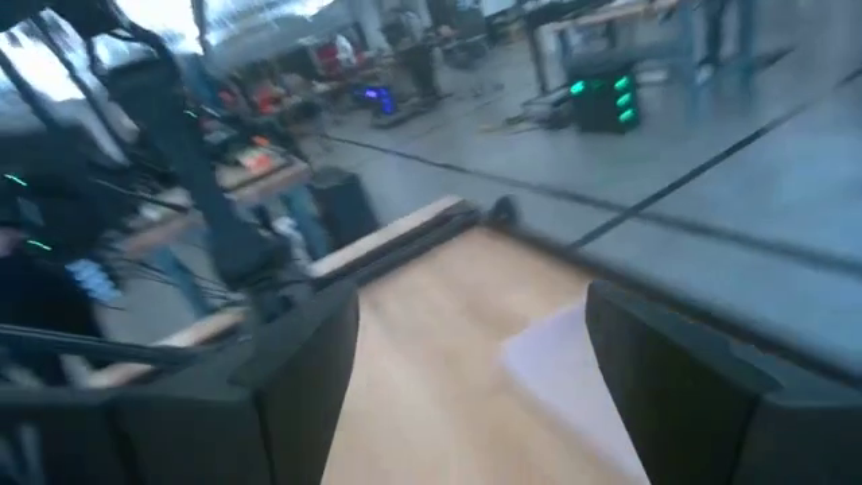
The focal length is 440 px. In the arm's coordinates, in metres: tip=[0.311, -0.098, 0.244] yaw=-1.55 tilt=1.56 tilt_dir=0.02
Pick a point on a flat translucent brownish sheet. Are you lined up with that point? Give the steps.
Flat translucent brownish sheet: at (559, 371)
Going straight down, the gripper lands: below the picture
Gap right in the picture ~ 0.030 m
Gap up in the picture ~ 0.243 m
Picture right, in the arm's axes = (cos(yaw), sin(yaw)) = (cos(-1.55), sin(-1.55)) = (0.021, -1.000)
Picture up, in the arm's axes = (-sin(yaw), cos(yaw)) = (1.000, 0.021)
Move = gap right * picture right + gap up * picture up = 0.030 * (0.021, -1.000) + 0.243 * (1.000, 0.021) = (0.244, -0.025) m
Goal = tip + move = (0.311, -0.098) + (0.244, -0.025) = (0.555, -0.123) m
Distance to move = sqrt(0.244**2 + (-0.025)**2) = 0.245 m
Lined up (within 0.02 m)? 0.245 >= 0.02, so no
